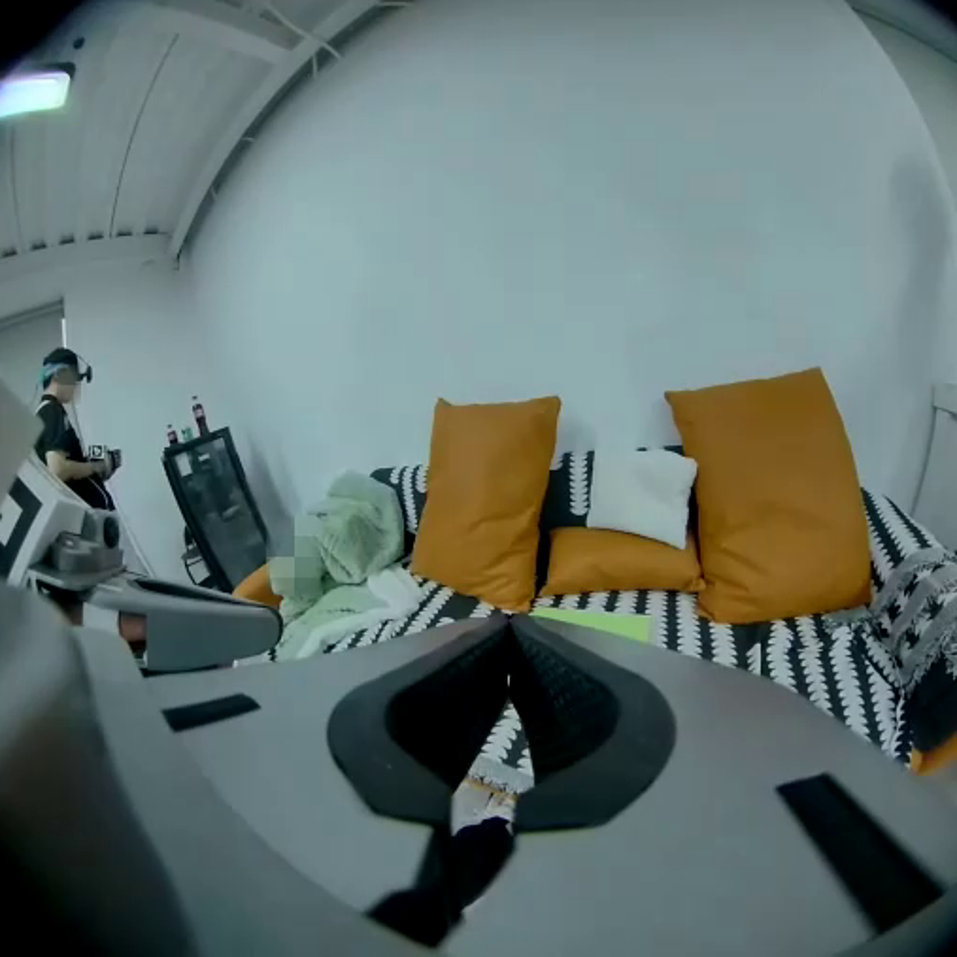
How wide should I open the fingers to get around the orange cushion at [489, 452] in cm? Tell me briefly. For the orange cushion at [489, 452], the width is 29.1cm.
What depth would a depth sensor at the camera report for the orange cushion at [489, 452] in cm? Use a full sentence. As far as I can tell, the orange cushion at [489, 452] is 65.9cm from the camera.
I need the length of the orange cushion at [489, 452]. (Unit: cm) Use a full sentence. The true length of the orange cushion at [489, 452], not its pixel size, is 47.6cm.
